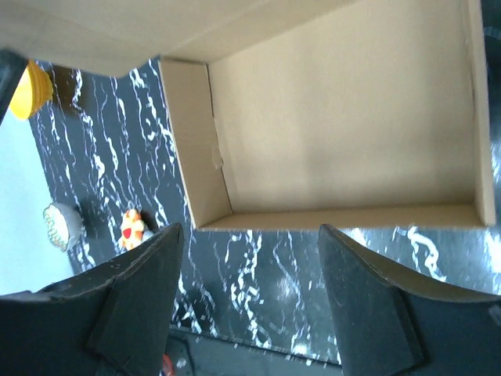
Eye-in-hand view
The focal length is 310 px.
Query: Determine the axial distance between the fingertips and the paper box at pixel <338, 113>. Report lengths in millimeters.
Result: 152 millimeters in the pointing direction.
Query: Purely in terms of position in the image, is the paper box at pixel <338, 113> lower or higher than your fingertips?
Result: In the image, the paper box at pixel <338, 113> appears higher than the fingertips.
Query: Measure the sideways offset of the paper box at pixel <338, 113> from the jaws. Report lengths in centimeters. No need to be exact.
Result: Something like 8 centimeters right.
